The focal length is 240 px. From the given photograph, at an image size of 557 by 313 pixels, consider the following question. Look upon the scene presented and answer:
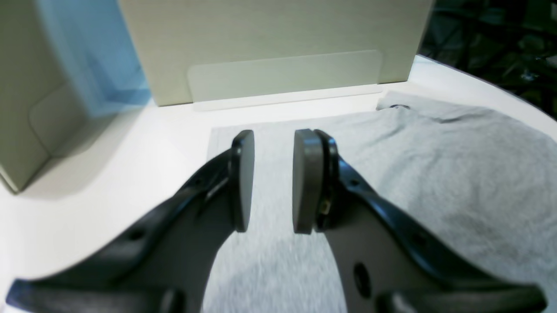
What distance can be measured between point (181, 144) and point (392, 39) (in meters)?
0.61

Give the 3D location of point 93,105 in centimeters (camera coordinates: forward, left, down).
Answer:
(67.2, 54.4, -15.2)

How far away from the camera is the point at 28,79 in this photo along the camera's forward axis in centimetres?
46.8

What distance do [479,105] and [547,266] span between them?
440mm

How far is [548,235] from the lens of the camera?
1.003 feet

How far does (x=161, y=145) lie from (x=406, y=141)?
52.7 centimetres

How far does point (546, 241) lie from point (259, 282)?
0.37m

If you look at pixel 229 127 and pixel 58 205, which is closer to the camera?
pixel 58 205

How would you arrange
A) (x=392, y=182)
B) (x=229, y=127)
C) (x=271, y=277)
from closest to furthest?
(x=271, y=277)
(x=392, y=182)
(x=229, y=127)

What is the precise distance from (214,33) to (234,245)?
522mm

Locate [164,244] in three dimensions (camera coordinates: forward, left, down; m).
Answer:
(0.061, 0.030, 0.022)

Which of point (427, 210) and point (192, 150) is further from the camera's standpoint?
point (192, 150)

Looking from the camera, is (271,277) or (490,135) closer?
(271,277)

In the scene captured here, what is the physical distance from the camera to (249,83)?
0.68 meters

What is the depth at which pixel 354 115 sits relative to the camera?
1.921 feet

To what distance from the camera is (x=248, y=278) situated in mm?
285

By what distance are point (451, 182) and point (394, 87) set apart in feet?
1.32

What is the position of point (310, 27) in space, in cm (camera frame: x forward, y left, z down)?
(60.3, -7.1, -33.6)

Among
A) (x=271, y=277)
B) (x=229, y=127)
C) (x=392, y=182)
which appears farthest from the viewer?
(x=229, y=127)

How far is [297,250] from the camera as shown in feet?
1.02

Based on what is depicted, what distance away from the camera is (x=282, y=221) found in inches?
13.86

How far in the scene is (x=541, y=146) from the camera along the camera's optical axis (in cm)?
43.2

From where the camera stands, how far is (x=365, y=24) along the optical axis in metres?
0.61
